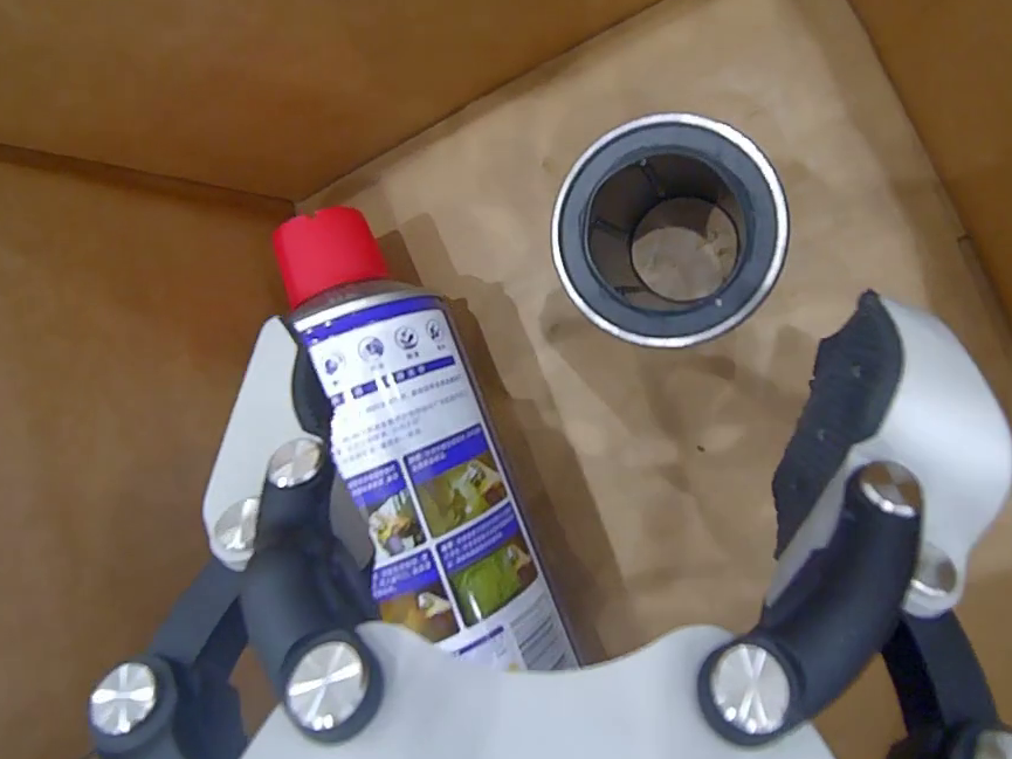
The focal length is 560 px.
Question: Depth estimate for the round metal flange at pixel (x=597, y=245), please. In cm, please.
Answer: 13.8 cm.

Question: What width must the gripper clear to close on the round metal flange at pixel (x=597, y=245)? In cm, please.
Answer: 5.2 cm.

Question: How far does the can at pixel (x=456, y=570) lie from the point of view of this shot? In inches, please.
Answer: 6.0 in.

